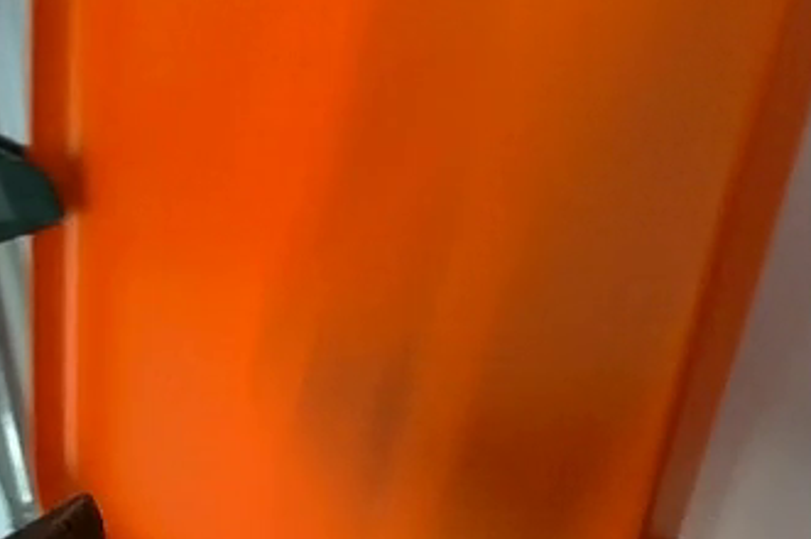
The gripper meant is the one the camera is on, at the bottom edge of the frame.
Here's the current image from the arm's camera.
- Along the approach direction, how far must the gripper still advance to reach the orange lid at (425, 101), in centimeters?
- 3.7 cm from the fingertips.
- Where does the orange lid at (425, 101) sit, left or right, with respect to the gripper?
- Easy: right.
